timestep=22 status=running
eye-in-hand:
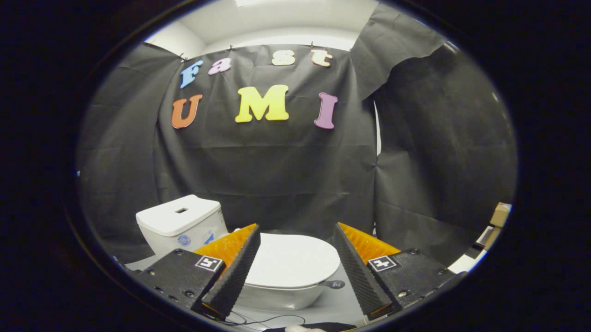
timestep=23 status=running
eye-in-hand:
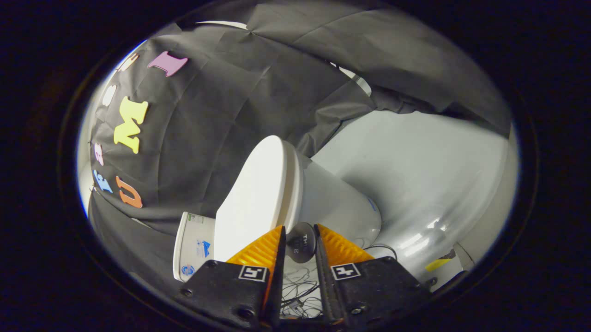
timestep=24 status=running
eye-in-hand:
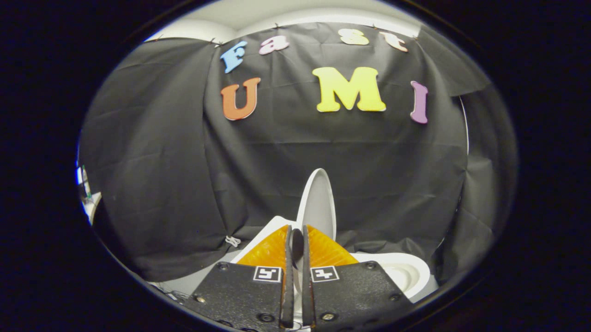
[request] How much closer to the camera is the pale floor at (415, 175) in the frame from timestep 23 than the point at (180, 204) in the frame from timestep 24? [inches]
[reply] 16.6
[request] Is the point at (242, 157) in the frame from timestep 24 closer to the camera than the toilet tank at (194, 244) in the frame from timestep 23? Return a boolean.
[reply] False
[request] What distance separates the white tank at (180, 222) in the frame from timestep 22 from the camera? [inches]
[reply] 12.9
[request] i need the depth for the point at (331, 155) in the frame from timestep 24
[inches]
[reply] 34.2
